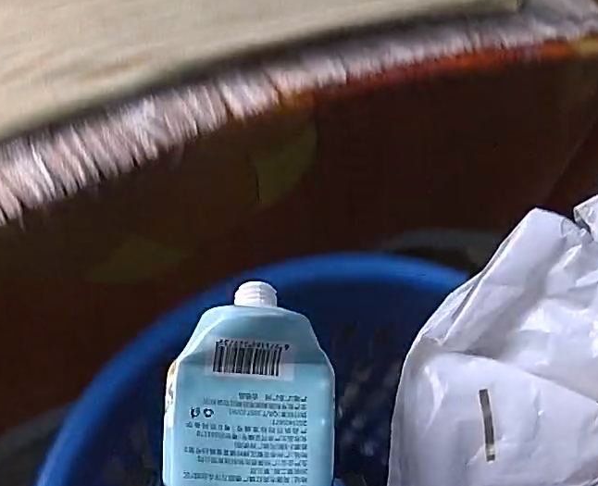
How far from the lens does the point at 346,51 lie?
23.2 cm

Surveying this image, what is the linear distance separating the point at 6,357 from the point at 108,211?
86mm

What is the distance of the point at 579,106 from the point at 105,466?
357 millimetres

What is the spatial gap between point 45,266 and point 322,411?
0.392ft

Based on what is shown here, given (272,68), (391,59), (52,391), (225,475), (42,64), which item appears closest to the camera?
(225,475)

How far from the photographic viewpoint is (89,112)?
18.4 centimetres

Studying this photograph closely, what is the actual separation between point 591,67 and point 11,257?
1.128 feet

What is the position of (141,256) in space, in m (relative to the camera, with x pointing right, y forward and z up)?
(-0.063, 0.223, -0.005)

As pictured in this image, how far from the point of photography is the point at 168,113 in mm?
191

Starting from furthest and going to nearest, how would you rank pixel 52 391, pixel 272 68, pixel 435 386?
1. pixel 52 391
2. pixel 272 68
3. pixel 435 386

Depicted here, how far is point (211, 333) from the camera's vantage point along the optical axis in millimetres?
122

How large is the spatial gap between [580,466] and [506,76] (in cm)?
21.2

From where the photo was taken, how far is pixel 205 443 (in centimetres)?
11.1

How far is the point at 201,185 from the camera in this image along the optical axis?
21.0cm

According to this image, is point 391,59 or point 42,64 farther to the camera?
point 391,59

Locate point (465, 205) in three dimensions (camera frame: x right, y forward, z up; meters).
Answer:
(0.113, 0.380, 0.028)

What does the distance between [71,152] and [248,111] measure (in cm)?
6.3

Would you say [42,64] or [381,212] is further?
[381,212]

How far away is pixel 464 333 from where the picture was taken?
5.66 inches

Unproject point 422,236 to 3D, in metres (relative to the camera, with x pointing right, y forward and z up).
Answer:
(0.086, 0.394, 0.006)

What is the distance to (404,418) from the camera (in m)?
0.14

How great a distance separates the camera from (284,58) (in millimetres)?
219

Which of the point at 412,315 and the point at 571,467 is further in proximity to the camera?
the point at 412,315
